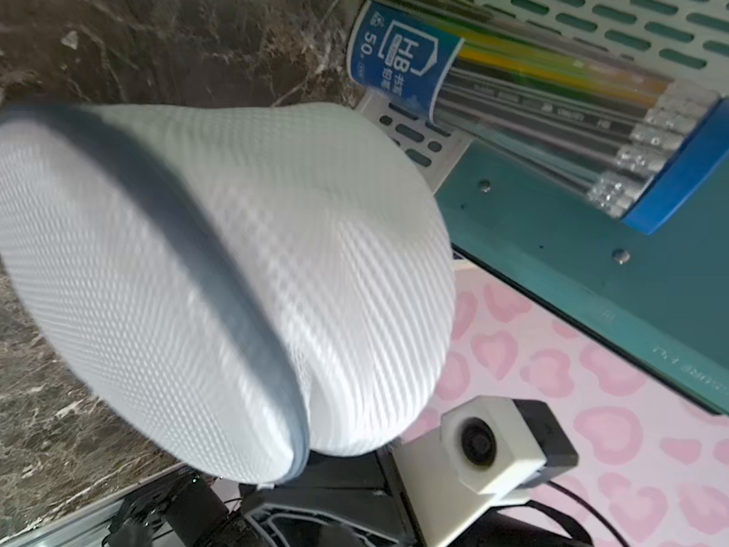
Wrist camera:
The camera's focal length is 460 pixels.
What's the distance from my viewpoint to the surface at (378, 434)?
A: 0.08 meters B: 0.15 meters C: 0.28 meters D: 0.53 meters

B

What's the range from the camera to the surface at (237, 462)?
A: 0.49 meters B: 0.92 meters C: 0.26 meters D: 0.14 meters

D

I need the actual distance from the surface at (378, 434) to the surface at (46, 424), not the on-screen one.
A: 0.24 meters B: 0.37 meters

A

